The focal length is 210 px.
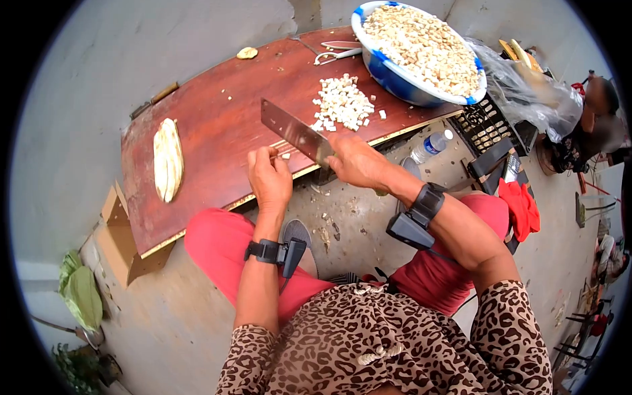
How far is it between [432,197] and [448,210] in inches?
1.16

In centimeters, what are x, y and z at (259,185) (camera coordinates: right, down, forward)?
(-9.1, -2.0, 32.6)

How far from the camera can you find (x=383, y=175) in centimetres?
26.9

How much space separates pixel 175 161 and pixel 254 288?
326 millimetres

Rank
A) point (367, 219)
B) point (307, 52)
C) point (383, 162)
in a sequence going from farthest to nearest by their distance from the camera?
1. point (367, 219)
2. point (307, 52)
3. point (383, 162)

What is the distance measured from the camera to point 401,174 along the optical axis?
0.27 metres

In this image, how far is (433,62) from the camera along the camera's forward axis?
31.9cm

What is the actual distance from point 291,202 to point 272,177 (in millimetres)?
370

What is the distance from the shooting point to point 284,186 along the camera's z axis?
33.0 cm

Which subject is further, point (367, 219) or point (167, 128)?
point (367, 219)

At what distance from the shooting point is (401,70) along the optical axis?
31.0 centimetres

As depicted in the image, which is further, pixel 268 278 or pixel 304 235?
pixel 304 235

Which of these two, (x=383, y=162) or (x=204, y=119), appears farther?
(x=204, y=119)

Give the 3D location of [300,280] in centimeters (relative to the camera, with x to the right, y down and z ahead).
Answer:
(-3.1, 16.4, 38.5)

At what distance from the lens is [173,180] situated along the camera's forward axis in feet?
1.22

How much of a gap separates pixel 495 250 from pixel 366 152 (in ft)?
0.77

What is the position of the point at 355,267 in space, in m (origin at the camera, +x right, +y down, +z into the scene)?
(0.131, 0.232, 0.652)

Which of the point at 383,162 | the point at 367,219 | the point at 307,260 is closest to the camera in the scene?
the point at 383,162

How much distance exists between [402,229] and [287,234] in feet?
1.46

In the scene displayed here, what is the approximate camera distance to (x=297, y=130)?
1.430ft

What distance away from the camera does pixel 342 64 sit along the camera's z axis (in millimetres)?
449

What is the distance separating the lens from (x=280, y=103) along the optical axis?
0.42m

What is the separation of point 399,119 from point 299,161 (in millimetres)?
256
